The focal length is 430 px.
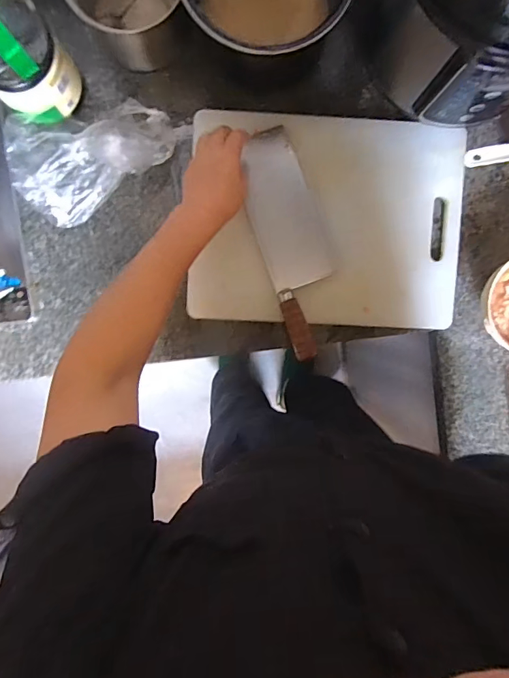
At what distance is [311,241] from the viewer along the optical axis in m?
0.633

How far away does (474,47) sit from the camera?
18.02 inches

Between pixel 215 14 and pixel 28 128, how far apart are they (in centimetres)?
31.2

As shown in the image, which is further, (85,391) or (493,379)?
(493,379)

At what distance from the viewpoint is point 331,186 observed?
0.617 meters

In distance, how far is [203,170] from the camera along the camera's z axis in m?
0.489

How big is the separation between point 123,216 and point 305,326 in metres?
0.322

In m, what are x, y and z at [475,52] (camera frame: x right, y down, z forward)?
(0.238, -0.309, 0.461)

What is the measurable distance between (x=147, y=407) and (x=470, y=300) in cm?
119.2

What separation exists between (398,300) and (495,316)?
0.133 metres

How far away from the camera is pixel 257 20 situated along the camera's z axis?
61.6 centimetres

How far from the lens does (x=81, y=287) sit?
659mm

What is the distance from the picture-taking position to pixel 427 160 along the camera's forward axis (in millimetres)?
624

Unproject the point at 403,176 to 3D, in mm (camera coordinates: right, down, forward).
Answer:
(218, -237, 623)

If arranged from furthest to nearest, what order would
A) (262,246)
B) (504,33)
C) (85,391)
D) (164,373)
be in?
(164,373), (262,246), (504,33), (85,391)

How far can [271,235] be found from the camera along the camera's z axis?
0.629 metres

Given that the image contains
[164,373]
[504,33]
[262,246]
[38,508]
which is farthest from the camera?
[164,373]

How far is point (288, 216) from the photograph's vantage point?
2.055ft

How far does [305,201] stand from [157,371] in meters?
1.069

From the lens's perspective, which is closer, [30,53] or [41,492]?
[41,492]

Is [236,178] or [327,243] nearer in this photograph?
[236,178]

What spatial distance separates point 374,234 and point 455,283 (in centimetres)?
14.5

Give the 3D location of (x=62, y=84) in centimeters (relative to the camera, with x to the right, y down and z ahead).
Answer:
(-25.2, -33.6, 56.3)
